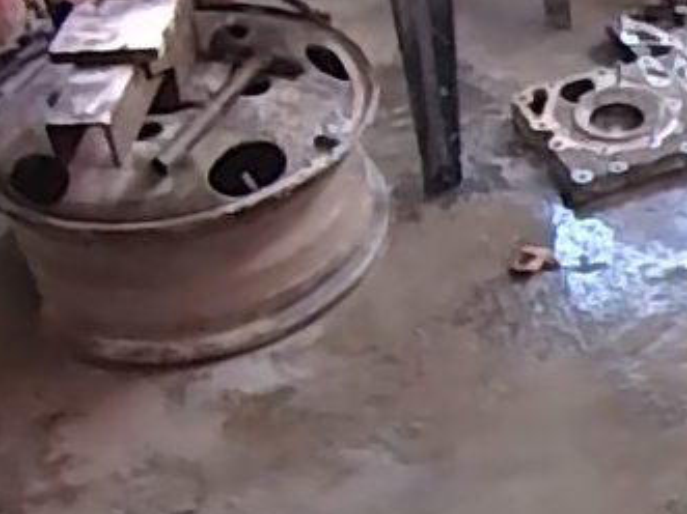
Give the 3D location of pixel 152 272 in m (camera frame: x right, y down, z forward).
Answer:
(-0.195, 0.016, 1.252)

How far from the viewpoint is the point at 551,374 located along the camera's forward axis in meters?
1.164

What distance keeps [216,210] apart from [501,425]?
1.112 feet

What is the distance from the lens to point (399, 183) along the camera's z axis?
1513 mm

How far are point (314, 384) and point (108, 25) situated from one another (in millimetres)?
399

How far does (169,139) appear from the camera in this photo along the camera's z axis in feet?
3.928

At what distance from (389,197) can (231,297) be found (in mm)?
275

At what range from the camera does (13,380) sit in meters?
1.289

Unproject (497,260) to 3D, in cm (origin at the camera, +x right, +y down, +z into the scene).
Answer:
(16.7, 0.3, 132.5)

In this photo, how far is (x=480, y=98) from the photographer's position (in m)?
1.590

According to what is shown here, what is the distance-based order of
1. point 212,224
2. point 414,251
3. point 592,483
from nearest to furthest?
point 592,483
point 212,224
point 414,251

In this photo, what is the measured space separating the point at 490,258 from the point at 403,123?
0.971 feet

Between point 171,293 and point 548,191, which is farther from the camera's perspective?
point 548,191

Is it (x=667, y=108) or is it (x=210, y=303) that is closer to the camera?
(x=210, y=303)

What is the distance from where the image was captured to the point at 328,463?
1.133 meters

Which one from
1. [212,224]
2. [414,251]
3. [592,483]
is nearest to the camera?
[592,483]

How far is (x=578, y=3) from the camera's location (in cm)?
175.3

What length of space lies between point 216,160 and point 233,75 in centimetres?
10.3

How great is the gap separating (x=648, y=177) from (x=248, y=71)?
0.472 m

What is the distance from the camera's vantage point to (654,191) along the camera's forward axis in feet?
4.489

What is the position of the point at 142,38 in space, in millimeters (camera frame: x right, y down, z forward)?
(-188, -204, 1142)

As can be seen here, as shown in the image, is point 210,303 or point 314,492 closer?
point 314,492

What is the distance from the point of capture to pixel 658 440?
1.086 m
